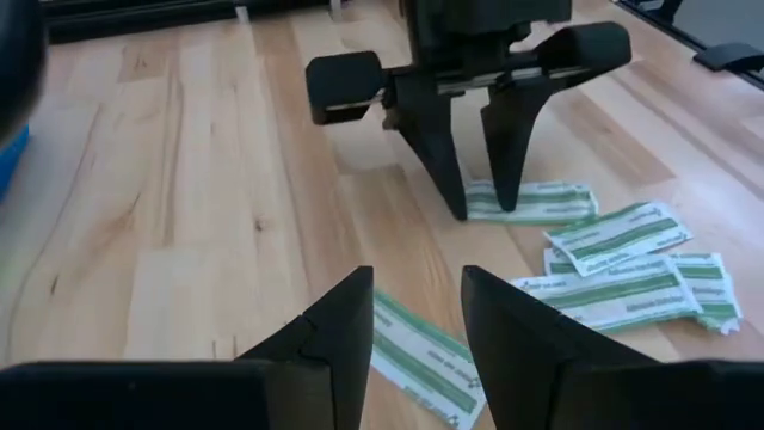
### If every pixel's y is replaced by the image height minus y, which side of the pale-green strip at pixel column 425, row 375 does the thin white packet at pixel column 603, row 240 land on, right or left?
Right.

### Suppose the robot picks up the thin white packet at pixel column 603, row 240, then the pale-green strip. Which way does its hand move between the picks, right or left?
Left.

